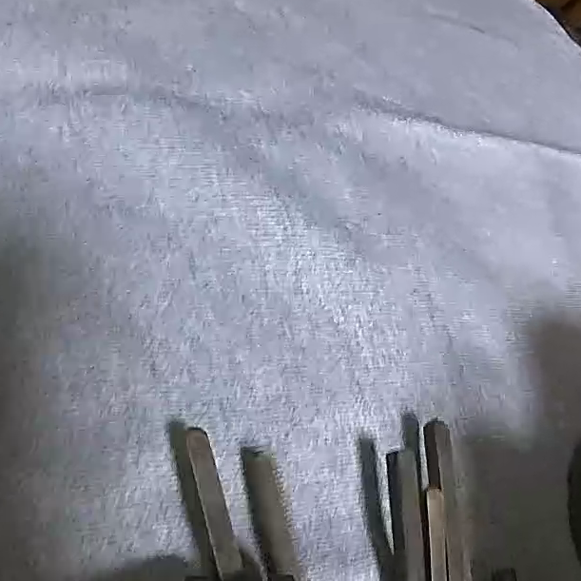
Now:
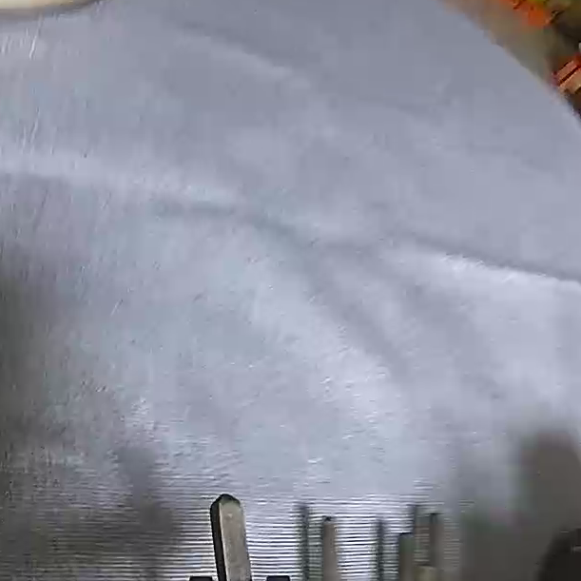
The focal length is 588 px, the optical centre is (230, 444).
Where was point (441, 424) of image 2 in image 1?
[421, 310]
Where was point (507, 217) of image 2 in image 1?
[466, 82]
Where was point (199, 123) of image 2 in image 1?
[81, 7]
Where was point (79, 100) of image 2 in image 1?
out of view
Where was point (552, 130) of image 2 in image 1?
[504, 4]
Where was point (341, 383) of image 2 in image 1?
[285, 269]
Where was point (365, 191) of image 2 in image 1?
[293, 57]
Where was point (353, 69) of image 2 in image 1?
out of view
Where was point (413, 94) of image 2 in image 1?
out of view
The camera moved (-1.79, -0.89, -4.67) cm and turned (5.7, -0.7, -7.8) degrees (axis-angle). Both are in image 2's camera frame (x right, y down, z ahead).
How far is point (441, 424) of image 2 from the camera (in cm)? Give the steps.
In image 1: (421, 310)
Lens distortion: too large to triangulate
Estimated depth ~ 23.2 cm
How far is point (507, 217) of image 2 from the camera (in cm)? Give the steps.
In image 1: (466, 82)
Lens distortion: too large to triangulate
Estimated depth ~ 31.6 cm
